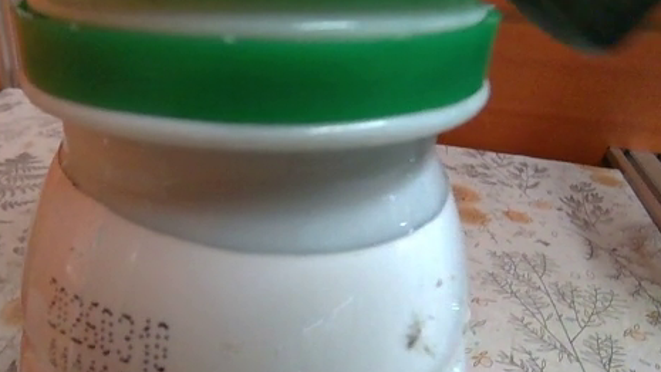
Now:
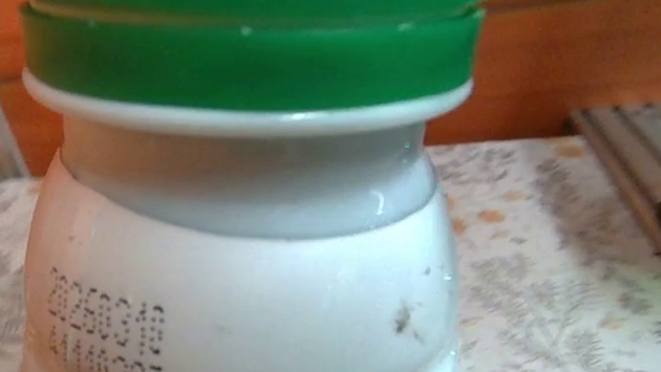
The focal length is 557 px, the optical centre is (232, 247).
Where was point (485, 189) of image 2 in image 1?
[514, 193]
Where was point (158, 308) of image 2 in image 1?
moved
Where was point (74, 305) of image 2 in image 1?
moved
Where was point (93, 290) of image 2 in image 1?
moved
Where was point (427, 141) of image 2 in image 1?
[457, 146]
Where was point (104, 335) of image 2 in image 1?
moved
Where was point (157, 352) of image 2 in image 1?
moved
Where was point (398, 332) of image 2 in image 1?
moved
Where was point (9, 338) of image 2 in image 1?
out of view
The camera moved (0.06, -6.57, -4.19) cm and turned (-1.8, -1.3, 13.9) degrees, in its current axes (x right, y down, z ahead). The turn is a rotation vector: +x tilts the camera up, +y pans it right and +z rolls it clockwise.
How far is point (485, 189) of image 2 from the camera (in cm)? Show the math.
Same point in image 1: (514, 193)
Lens distortion: small
With the camera's turn undone = (514, 193) rotated by (1.8, 1.3, -13.9) degrees = (508, 106)
Disparity in y = 106 - 189 = -83 px
Pixels from centre = 106 - 247 = -141 px
Depth = (focal length * move down - pixels from centre * move ahead) / disparity = (557 * (-6.57) - (-141) * (-4.19)) / (-83) = (-3659.49 - 590.79) / (-83) = -4250.28 / (-83) = 51.2 cm
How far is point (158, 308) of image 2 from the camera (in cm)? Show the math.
Same point in image 1: it moved, so can't triangulate
Depth: about 5.1 cm
